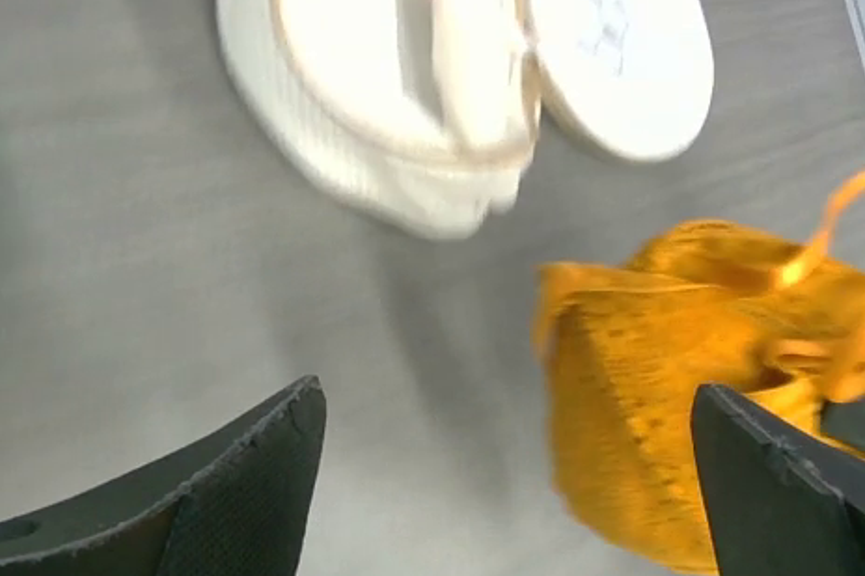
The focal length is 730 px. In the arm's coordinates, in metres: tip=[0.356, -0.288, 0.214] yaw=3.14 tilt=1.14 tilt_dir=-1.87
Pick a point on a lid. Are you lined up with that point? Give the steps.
Lid: at (623, 36)
Spot straight below the gripper: (271, 413)
Gap right in the image: about 0.192 m
Gap up in the image: about 0.227 m
Image right, in the arm's axes = (cos(yaw), sin(yaw)) = (cos(3.14), sin(3.14)) = (-1.000, 0.002)
Image up, in the arm's axes = (-sin(yaw), cos(yaw)) = (-0.002, -1.000)
Move = gap right * image right + gap up * image up = 0.192 * (-1.000, 0.002) + 0.227 * (-0.002, -1.000) = (-0.192, -0.227) m
New position = tip + move = (0.356, -0.288) + (-0.192, -0.227) = (0.164, -0.515) m
Distance to move = sqrt((-0.192)^2 + (-0.227)^2) = 0.297 m
Lined up (within 0.02 m)? 0.297 >= 0.02, so no
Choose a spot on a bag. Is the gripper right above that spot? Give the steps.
Bag: at (742, 308)
Spot straight below the gripper: (271, 413)
Gap right in the image: about 0.097 m
Gap up in the image: about 0.028 m
Image right, in the arm's axes = (cos(yaw), sin(yaw)) = (cos(3.14), sin(3.14)) = (-1.000, 0.002)
Image up, in the arm's axes = (-sin(yaw), cos(yaw)) = (-0.002, -1.000)
Move = gap right * image right + gap up * image up = 0.097 * (-1.000, 0.002) + 0.028 * (-0.002, -1.000) = (-0.097, -0.028) m
New position = tip + move = (0.356, -0.288) + (-0.097, -0.028) = (0.259, -0.316) m
Distance to move = sqrt((-0.097)^2 + (-0.028)^2) = 0.101 m
Lined up (within 0.02 m)? 0.101 >= 0.02, so no
